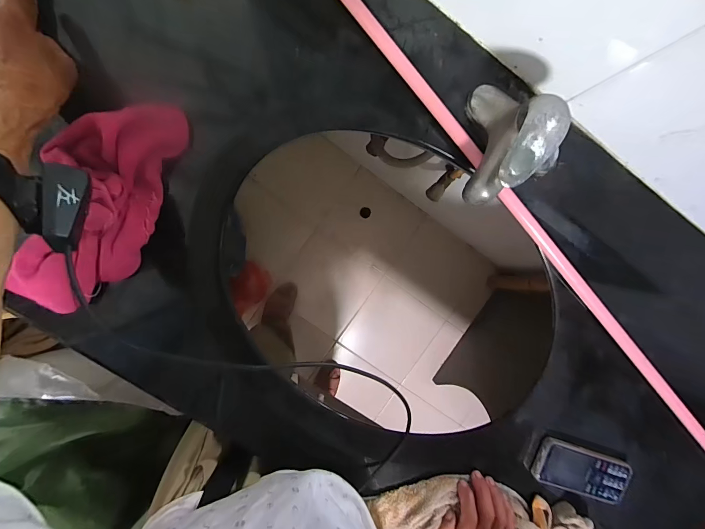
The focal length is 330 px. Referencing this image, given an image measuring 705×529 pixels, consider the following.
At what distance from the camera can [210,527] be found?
22.1 centimetres

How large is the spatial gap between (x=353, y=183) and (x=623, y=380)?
3.020 ft

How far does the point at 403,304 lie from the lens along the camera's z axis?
1.25m

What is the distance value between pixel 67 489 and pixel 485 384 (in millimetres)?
1129

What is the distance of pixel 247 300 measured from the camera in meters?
1.10

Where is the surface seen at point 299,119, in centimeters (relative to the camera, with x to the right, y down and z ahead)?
(-6.3, -17.4, 40.1)

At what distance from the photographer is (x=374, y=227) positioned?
1220mm

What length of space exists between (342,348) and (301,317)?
7.52 inches

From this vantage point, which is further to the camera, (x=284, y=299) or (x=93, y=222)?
(x=284, y=299)

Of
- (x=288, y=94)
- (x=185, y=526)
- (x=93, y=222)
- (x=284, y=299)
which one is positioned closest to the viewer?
(x=185, y=526)

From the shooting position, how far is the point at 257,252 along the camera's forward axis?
114.9 cm

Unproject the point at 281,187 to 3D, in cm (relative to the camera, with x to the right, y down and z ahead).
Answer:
(-23.9, -26.1, 112.7)

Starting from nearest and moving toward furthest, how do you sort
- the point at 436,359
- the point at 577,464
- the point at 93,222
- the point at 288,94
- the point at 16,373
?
the point at 93,222 → the point at 288,94 → the point at 577,464 → the point at 16,373 → the point at 436,359

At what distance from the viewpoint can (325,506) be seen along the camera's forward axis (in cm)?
34.2

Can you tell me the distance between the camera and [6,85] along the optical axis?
0.28 m

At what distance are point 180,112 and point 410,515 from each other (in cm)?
55.0

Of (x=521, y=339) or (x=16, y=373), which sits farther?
(x=521, y=339)

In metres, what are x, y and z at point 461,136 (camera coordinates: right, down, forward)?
(0.129, -0.152, 0.398)

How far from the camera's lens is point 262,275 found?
1088 mm

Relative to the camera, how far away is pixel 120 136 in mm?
341

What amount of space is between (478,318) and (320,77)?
112.2cm

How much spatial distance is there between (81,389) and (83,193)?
0.43 m

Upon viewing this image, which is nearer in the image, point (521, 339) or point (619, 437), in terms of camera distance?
point (619, 437)
